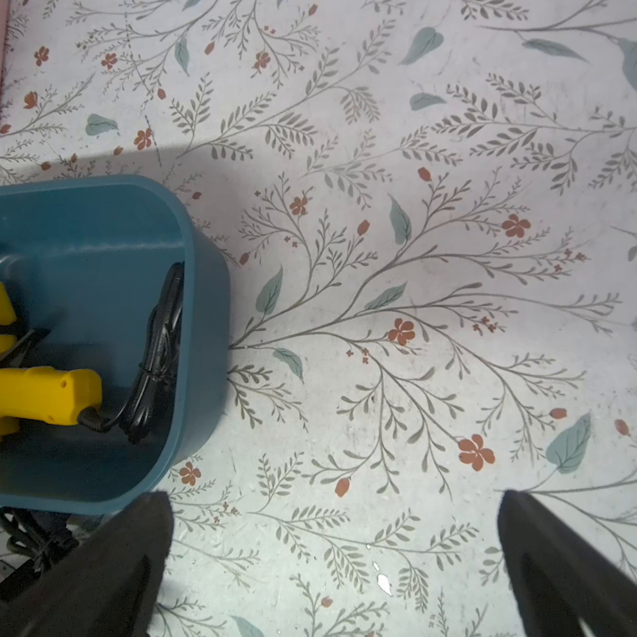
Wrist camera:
Which way — right or left — should the gripper move to back off from the teal storage box at (85, 242)?

right

Looking through the camera, how would the yellow glue gun at (4, 394) have to move, left/right, up/down and forward/back, to end up at the teal storage box at (85, 242)? I need it in cm.

right: 2.4 cm, up: 10.1 cm and forward: 4.2 cm

